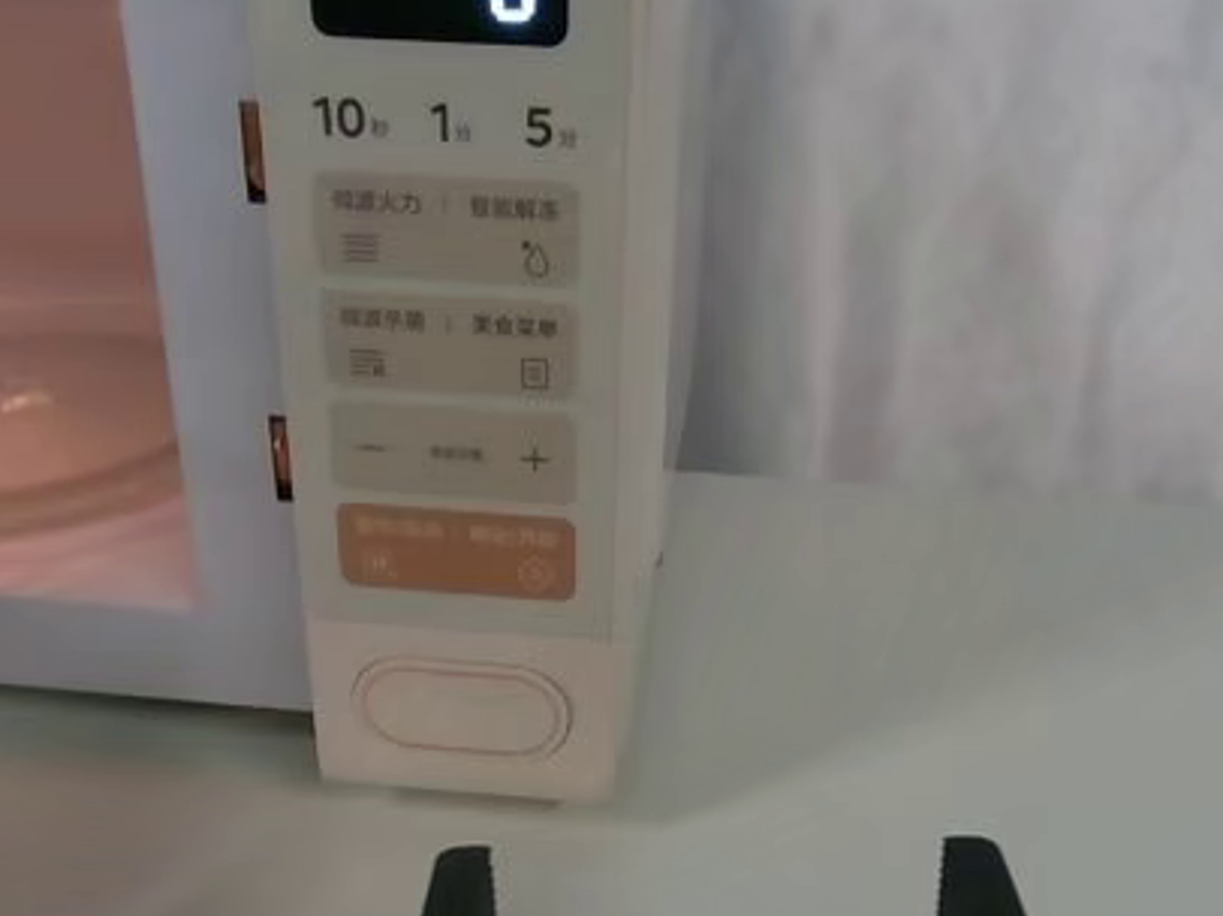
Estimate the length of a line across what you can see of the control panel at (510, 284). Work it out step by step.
Physical size ≈ 8.8 cm
Endpoints: (277, 302), (668, 272)
Size in pixels = sqrt((668 - 277)^2 + (302 - 272)^2) = 392 px
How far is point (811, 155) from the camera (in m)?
0.574
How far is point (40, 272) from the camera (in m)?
0.558
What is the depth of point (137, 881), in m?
0.302
